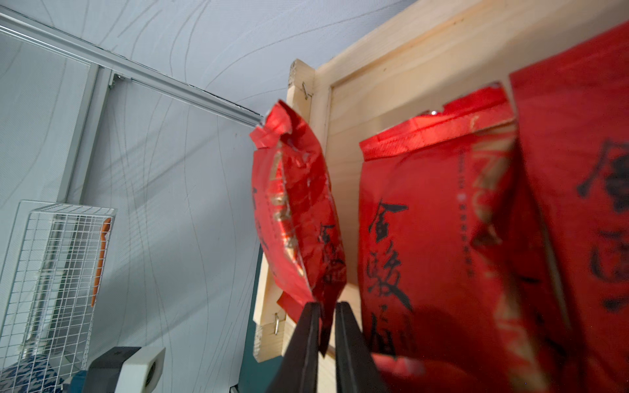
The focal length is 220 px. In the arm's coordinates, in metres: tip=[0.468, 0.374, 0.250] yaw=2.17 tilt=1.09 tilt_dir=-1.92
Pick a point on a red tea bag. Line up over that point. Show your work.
Red tea bag: pixel (293, 201)
Spot straight below the gripper: (344, 313)
Offset right in the image ≈ 0.013 m, ignoring height (the point only appears left of the landing spot because of the viewpoint)
Offset up in the image ≈ 0.041 m
Image right, in the arm's axes = (cos(yaw), sin(yaw)) = (cos(2.17), sin(2.17)) = (-0.564, 0.826)
Image up, in the arm's axes = (-sin(yaw), cos(yaw)) = (-0.826, -0.564)
Move = offset right × image right + offset up × image up = 0.013 × (-0.564, 0.826) + 0.041 × (-0.826, -0.564) = (-0.041, -0.012) m
Goal = tip + move = (0.468, 0.374) + (-0.041, -0.012) = (0.427, 0.362) m
Length of the move = √((-0.041)² + (-0.012)²) = 0.043 m
Already lined up (within 0.02 m)? 0.043 ≥ 0.02, so no
